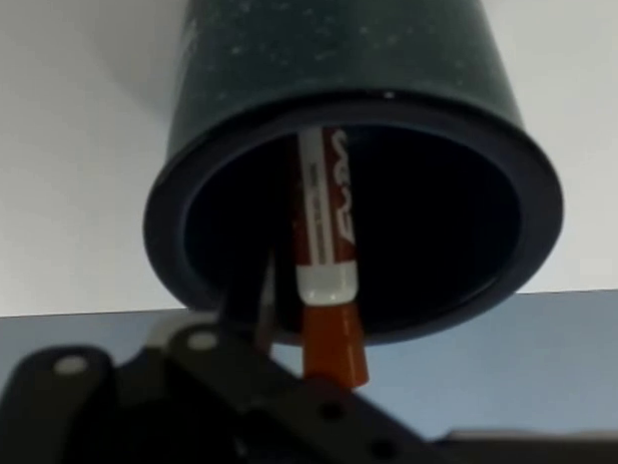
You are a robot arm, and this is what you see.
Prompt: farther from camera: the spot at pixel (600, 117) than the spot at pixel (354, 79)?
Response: Yes

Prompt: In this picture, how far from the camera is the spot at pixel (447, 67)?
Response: Approximately 15.3 centimetres.

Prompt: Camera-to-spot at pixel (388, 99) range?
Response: Roughly 14.2 centimetres.

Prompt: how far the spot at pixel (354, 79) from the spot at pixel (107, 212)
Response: My estimate is 18.4 centimetres.

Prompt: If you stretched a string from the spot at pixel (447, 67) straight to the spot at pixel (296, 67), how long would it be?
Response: About 3.2 centimetres.

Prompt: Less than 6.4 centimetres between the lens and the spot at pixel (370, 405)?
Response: No

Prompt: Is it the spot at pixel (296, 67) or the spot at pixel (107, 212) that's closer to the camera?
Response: The spot at pixel (296, 67), it seems.

